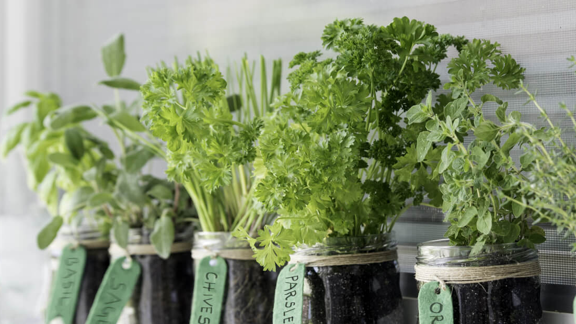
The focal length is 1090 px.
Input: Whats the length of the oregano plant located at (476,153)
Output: 138 mm
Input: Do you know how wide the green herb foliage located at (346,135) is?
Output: 139 mm
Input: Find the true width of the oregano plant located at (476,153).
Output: 81 mm
